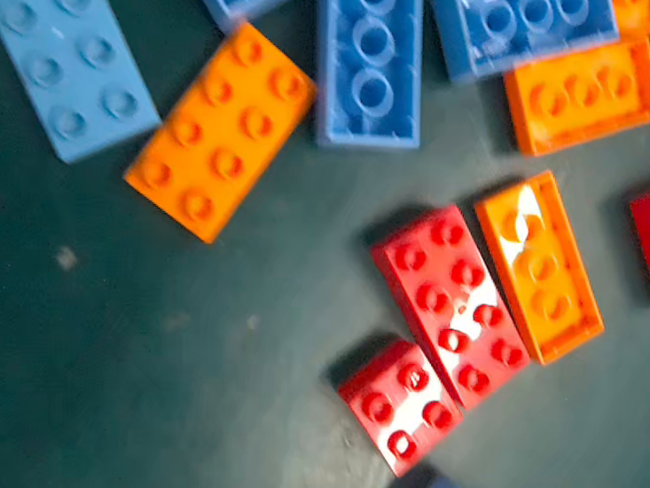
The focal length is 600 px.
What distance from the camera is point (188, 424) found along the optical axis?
0.701 ft

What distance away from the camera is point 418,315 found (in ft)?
0.683

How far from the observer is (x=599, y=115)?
23.0cm

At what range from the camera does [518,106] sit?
0.710 feet

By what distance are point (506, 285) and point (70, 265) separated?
0.503 ft

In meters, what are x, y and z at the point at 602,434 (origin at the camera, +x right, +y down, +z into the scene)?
(0.122, 0.077, 0.252)

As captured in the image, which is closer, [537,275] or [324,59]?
[324,59]

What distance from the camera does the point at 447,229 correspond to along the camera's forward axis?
0.207m

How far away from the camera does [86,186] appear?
7.94 inches

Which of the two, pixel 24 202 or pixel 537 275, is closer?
pixel 24 202

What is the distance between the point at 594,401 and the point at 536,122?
4.58 inches

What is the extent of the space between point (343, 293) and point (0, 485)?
0.124 meters

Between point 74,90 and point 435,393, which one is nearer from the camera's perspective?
point 74,90

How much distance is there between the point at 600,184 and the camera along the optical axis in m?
0.245

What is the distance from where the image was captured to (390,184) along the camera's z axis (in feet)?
0.738

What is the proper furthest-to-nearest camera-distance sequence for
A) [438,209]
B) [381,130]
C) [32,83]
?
1. [438,209]
2. [381,130]
3. [32,83]

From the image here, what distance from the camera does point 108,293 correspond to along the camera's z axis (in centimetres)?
20.5

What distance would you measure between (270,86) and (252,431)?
114mm

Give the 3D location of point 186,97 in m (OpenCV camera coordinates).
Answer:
(-0.044, -0.045, 0.198)

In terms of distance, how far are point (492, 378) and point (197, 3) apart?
0.162 m

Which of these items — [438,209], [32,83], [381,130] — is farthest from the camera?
[438,209]

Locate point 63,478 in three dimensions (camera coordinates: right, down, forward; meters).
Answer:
(-0.084, 0.071, 0.206)

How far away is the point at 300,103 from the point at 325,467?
125mm
